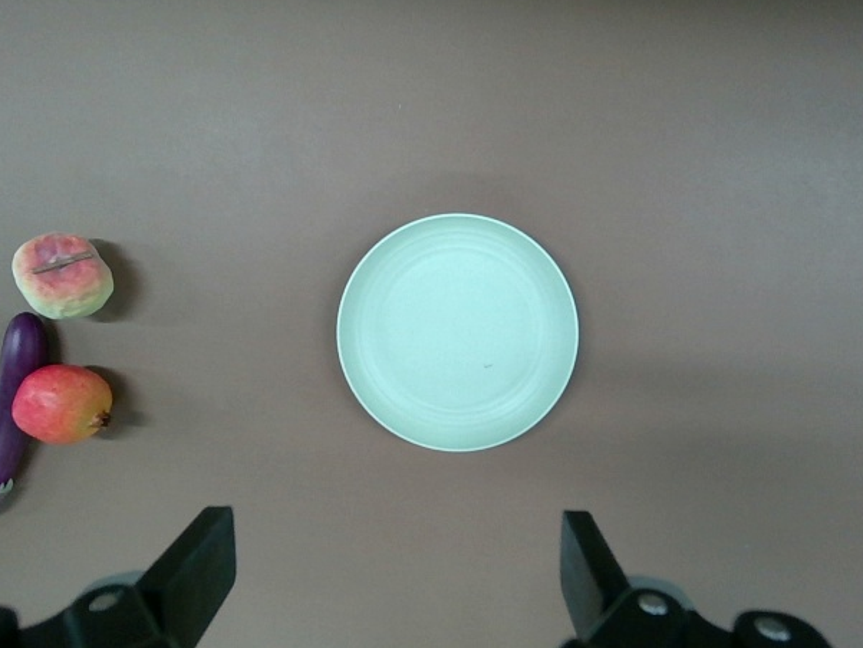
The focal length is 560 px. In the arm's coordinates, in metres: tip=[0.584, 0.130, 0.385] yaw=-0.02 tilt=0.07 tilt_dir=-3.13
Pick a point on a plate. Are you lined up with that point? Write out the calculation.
Plate: at (457, 331)
Going straight down, the gripper lands at: (452, 334)
Error right in the picture ≈ 0.005 m
Error up in the picture ≈ 0.003 m
Picture right, in the arm's axes = (cos(yaw), sin(yaw)) = (cos(-0.02), sin(-0.02)) = (1.000, -0.020)
Picture up, in the arm's axes = (-sin(yaw), cos(yaw)) = (0.020, 1.000)
Move = error right × picture right + error up × picture up = 0.005 × (1.000, -0.020) + 0.003 × (0.020, 1.000) = (0.005, 0.003) m
Goal = tip + move = (0.584, 0.130) + (0.005, 0.003) = (0.589, 0.133) m
Length of the move = √(0.005² + 0.003²) = 0.006 m
Lined up (within 0.02 m)? 0.006 < 0.02, so yes
